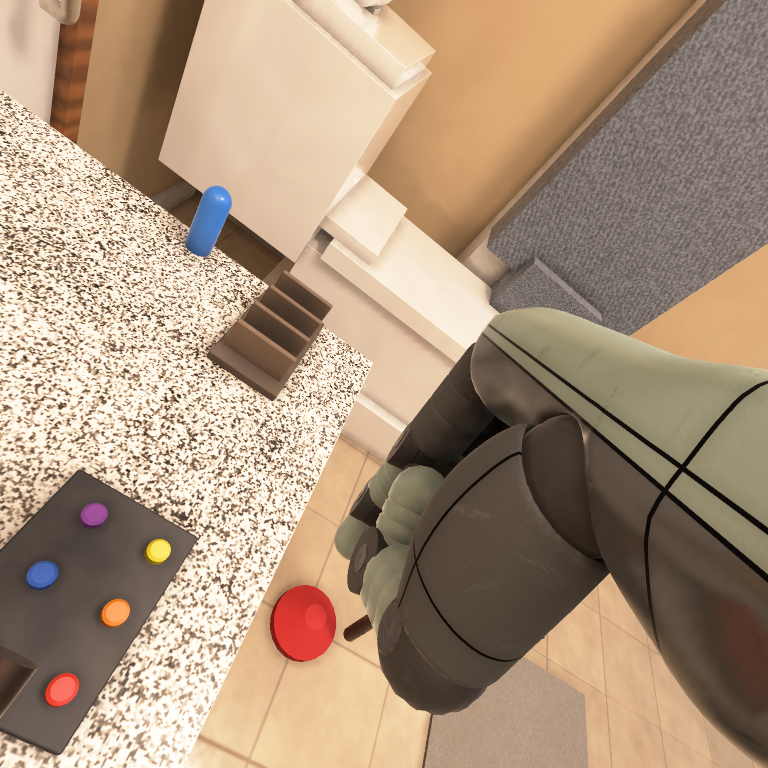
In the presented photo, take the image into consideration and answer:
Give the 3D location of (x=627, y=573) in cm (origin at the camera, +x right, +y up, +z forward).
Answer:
(3.8, -2.9, 7.3)

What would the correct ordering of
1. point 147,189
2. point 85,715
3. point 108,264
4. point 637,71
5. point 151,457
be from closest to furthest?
1. point 85,715
2. point 151,457
3. point 108,264
4. point 637,71
5. point 147,189

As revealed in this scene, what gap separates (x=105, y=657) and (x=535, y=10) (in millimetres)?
1682

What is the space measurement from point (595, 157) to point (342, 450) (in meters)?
1.166

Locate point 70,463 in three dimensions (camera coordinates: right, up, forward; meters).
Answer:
(-0.234, -0.059, 0.352)

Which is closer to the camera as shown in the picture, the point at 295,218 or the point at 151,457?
the point at 151,457

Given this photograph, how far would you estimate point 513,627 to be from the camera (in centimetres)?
9.2

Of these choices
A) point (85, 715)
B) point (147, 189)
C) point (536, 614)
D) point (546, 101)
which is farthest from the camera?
point (147, 189)

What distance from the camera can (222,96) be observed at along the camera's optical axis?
1085 mm

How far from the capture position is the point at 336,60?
0.980 m

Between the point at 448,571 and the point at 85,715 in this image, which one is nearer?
the point at 448,571

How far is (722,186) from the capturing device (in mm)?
1236

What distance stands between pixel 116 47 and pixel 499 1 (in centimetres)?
100.6

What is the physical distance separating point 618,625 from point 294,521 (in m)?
2.067

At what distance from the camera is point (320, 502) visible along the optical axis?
4.845ft

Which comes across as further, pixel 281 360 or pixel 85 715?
pixel 281 360

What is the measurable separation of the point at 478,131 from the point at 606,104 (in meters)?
0.378

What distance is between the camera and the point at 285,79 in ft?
3.372

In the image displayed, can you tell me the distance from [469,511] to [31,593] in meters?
0.322

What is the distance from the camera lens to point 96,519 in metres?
0.322

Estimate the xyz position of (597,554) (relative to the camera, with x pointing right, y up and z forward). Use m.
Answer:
(0.040, -0.032, 0.087)

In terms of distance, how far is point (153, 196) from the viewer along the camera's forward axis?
1.659m

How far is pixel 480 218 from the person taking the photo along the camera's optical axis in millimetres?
1700
